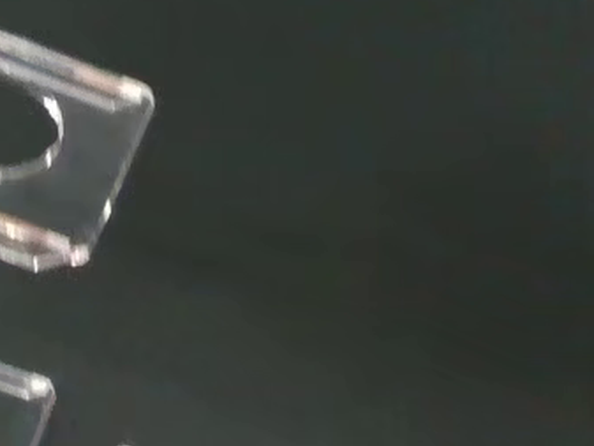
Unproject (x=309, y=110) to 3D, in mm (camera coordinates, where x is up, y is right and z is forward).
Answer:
(68, 7, 651)

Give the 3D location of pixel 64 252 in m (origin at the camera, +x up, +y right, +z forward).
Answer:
(-0.008, -0.060, 0.273)

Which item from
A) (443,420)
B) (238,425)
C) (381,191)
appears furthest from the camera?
(381,191)

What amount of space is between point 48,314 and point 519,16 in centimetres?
46.6

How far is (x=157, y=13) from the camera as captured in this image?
0.663 metres

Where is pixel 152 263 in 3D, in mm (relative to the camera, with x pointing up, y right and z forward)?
(-20, -71, 525)

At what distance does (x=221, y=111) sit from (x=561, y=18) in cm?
32.5

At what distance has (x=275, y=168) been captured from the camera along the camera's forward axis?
1.986 ft

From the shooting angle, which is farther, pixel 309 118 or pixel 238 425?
pixel 309 118

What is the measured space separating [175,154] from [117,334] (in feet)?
0.431

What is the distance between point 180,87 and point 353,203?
0.121 metres

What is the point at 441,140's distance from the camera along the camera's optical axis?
2.219 feet

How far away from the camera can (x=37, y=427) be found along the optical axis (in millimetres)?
441

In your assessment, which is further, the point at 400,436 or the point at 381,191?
the point at 381,191

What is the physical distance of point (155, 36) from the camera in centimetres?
64.8

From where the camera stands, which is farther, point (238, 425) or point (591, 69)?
point (591, 69)

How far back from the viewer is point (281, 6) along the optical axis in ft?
2.345

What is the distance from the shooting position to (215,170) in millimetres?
587

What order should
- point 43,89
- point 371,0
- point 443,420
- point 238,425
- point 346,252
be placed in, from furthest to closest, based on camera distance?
point 371,0 → point 346,252 → point 443,420 → point 238,425 → point 43,89

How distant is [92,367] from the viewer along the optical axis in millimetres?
471

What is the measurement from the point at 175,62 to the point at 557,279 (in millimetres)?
253

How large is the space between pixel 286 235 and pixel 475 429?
0.138 m

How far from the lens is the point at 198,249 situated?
0.542 m
